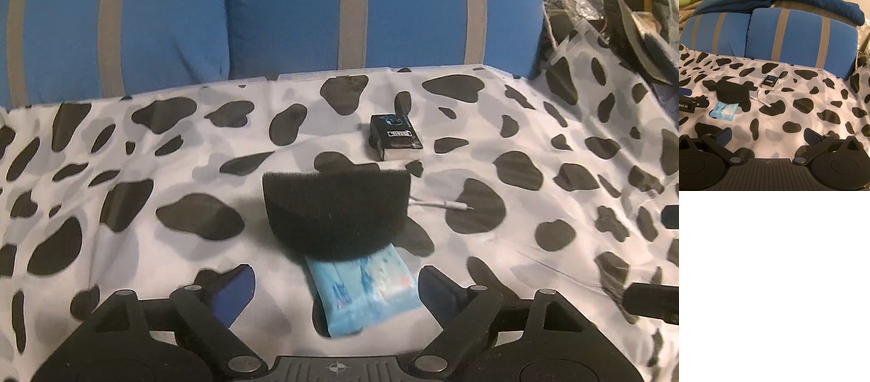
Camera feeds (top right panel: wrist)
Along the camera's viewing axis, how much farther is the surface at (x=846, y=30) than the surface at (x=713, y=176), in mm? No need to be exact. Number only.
353
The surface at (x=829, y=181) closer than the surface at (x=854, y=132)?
yes
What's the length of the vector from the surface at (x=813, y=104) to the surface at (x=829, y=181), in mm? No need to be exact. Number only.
336
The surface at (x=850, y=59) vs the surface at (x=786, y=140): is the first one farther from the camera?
yes
